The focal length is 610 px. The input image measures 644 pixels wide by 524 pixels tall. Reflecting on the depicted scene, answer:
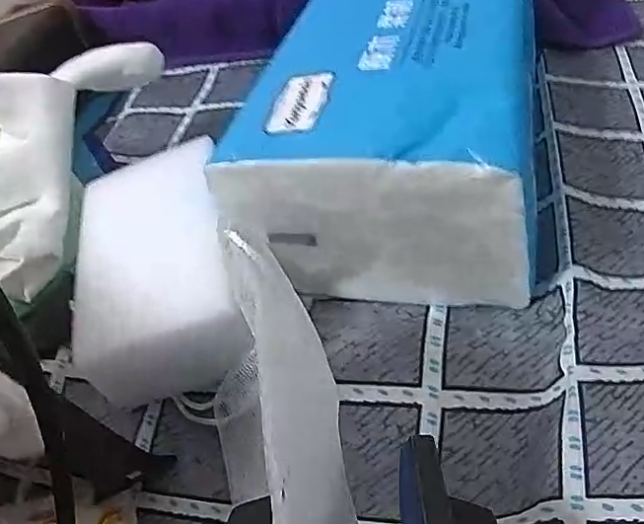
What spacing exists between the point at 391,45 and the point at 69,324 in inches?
5.68

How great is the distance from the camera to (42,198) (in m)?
0.217

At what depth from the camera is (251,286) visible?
0.425ft

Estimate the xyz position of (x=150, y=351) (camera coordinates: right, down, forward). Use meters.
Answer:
(-0.048, 0.024, 0.162)

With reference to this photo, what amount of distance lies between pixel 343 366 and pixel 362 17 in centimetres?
12.0

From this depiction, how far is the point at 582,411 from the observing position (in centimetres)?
13.5

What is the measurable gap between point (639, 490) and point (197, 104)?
0.263 m

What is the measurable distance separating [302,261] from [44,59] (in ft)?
0.695

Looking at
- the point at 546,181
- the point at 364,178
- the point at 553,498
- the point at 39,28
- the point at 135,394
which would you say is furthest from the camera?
the point at 39,28

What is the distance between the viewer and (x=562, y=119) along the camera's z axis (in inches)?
8.92

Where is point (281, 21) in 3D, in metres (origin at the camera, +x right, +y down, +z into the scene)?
(-0.022, -0.124, 0.297)

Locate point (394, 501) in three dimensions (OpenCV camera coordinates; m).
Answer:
(0.018, 0.061, 0.147)

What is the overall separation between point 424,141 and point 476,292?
5.0 centimetres

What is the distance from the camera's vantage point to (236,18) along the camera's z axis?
0.991ft

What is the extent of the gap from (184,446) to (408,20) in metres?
0.154

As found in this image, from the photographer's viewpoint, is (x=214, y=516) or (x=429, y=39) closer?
(x=214, y=516)

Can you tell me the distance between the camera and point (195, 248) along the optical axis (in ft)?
0.553

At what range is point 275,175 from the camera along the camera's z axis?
6.30 inches

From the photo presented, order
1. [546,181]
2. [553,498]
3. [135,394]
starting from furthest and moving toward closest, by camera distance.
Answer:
[546,181] > [135,394] > [553,498]

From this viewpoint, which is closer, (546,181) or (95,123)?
(546,181)

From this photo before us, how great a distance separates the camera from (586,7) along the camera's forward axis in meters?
0.262

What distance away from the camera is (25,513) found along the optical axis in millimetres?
166

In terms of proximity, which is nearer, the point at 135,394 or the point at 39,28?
the point at 135,394
